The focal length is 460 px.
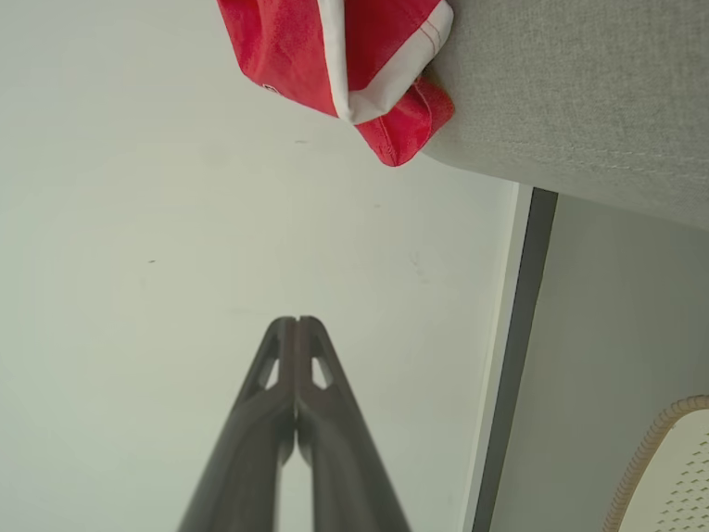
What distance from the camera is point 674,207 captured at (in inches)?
7.98

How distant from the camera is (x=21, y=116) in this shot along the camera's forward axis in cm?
51.5

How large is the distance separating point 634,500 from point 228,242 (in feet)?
1.79

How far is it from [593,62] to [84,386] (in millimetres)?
722

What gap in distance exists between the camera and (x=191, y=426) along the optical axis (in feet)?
2.29

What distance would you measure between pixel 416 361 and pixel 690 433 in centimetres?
41.7

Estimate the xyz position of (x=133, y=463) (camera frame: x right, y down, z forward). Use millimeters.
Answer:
(-371, 331, 694)

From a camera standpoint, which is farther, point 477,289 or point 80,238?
point 477,289

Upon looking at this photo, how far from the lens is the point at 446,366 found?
30.27 inches

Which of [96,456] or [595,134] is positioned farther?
[96,456]

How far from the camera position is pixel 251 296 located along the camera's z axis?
0.65m

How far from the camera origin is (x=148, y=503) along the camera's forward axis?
0.73m

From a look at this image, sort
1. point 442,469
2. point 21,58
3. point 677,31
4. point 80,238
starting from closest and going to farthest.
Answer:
1. point 677,31
2. point 21,58
3. point 80,238
4. point 442,469

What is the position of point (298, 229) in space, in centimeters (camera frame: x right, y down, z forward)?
(-7.9, -5.0, 63.7)

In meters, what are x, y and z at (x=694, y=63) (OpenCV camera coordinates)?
(0.101, -0.060, 0.146)

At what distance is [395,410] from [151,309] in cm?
44.1

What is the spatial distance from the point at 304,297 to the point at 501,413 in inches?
16.98

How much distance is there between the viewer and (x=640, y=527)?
43.2 cm

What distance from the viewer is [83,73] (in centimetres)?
51.9

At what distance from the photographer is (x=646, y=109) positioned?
0.17 m

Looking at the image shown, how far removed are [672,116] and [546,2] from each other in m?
0.07

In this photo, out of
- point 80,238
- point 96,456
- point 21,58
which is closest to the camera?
point 21,58

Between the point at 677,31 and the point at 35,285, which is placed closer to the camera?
the point at 677,31
